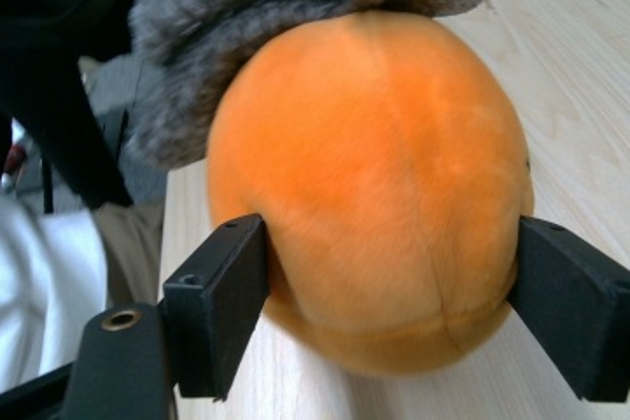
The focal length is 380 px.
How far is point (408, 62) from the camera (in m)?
0.088
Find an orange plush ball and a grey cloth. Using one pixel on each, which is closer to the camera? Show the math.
Orange plush ball: pixel (370, 149), depth ≈ 10.2 cm
Grey cloth: pixel (198, 37), depth ≈ 12.8 cm
Compare the depths: 10.2 < 12.8
Answer: orange plush ball
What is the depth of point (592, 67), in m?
0.260
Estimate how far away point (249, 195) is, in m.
0.092
